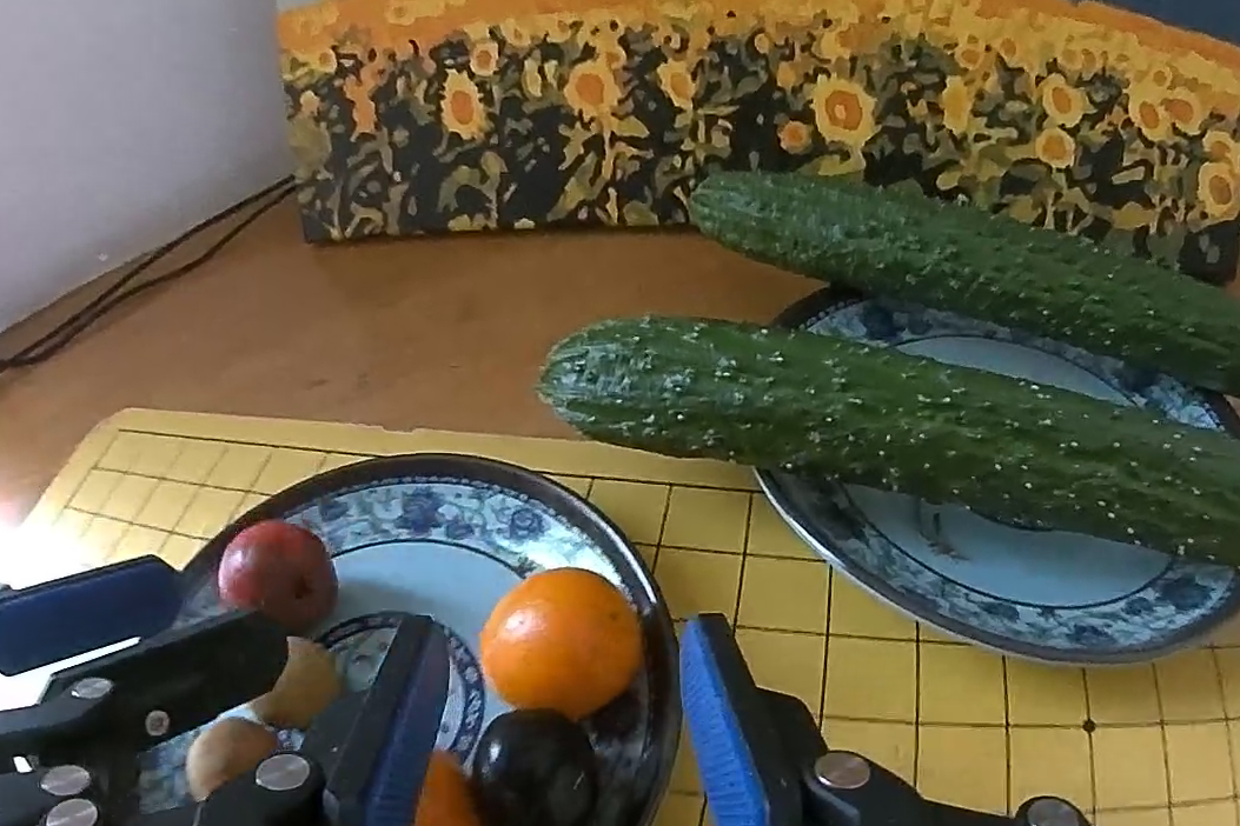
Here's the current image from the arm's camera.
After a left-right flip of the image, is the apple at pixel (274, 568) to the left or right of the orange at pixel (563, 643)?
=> Right
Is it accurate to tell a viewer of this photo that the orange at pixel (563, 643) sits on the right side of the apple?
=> Yes
